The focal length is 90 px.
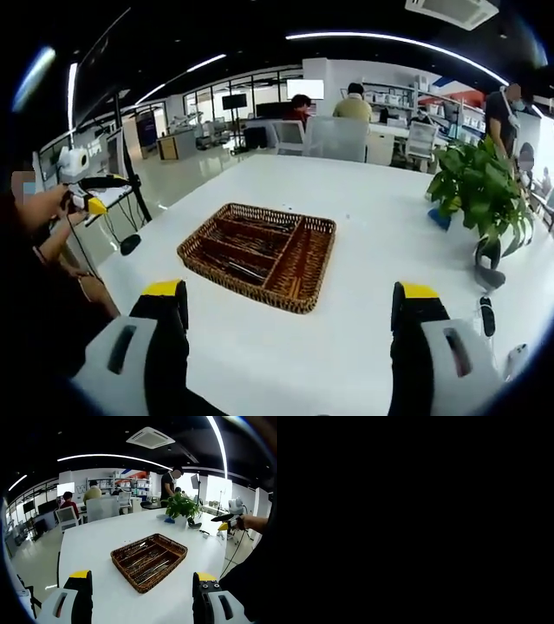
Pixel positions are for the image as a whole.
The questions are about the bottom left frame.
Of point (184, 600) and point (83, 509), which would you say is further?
point (83, 509)

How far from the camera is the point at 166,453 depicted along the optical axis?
2.792 meters

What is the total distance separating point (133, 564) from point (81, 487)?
472.2 cm

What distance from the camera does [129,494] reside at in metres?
2.851

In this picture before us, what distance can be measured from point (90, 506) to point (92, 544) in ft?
2.334

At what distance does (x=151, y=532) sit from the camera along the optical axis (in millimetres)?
746

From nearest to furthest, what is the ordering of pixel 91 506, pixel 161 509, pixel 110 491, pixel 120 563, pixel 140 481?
1. pixel 120 563
2. pixel 91 506
3. pixel 161 509
4. pixel 110 491
5. pixel 140 481

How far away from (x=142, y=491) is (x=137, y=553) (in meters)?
5.099

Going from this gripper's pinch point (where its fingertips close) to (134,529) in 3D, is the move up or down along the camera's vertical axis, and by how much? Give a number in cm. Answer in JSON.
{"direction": "up", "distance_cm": 4.4}

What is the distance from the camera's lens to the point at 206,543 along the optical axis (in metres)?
0.594

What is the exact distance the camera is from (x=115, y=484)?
13.809 ft

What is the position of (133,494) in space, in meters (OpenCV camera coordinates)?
(-0.465, -1.624, 4.156)

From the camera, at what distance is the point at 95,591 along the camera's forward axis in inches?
9.93

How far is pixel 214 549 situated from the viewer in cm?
51.9

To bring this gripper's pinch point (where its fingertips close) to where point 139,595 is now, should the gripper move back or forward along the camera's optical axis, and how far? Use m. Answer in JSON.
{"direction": "forward", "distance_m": 0.148}

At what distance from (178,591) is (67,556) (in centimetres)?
62.9

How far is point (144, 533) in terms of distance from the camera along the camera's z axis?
72.4cm

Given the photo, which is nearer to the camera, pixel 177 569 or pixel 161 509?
pixel 177 569

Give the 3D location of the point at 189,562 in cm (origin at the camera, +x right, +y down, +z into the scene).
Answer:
(25.4, 18.8, 43.4)

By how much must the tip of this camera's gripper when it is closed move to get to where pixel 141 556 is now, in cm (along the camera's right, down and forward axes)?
(-1.2, 9.5, 33.5)

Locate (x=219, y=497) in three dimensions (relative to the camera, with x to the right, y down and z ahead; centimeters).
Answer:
(388.0, -155.5, 326.3)

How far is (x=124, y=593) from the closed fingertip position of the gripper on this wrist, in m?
0.256

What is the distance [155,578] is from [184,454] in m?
4.355

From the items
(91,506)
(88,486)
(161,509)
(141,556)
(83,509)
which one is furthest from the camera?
(88,486)

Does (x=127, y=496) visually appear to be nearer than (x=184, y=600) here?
No

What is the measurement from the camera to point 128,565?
1.338 feet

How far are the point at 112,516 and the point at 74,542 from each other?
74.4 cm
